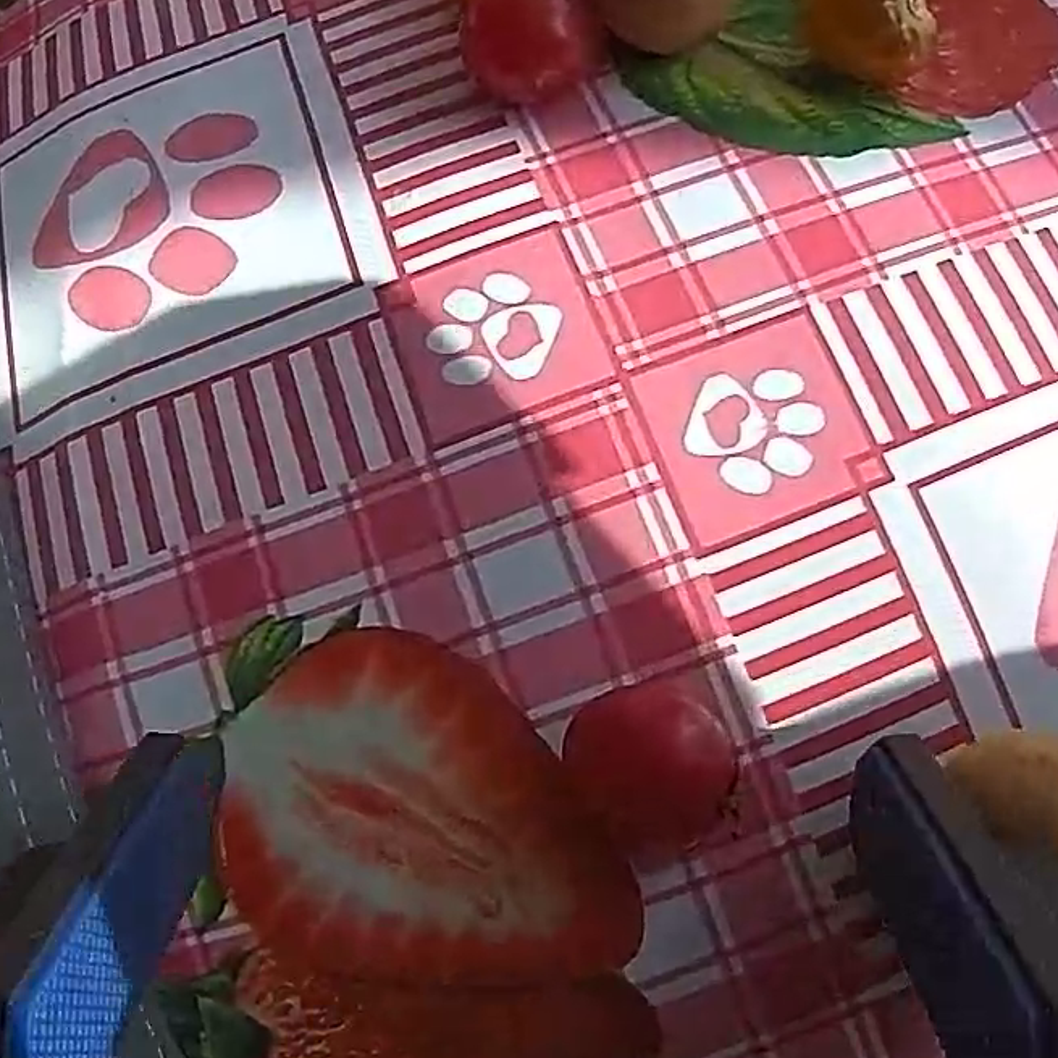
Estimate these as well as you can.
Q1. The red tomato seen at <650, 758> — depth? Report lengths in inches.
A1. around 4.4 in

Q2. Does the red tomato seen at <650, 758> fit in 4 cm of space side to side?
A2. yes

